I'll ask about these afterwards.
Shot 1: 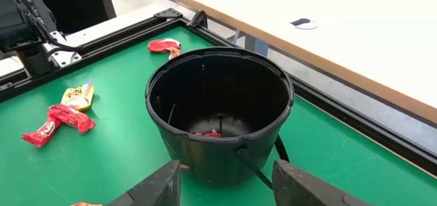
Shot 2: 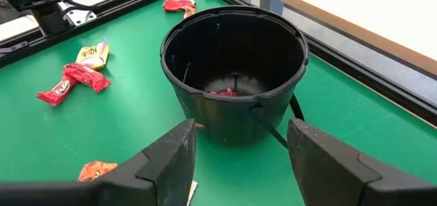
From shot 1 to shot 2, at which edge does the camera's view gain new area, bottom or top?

bottom

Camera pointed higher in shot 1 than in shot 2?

yes

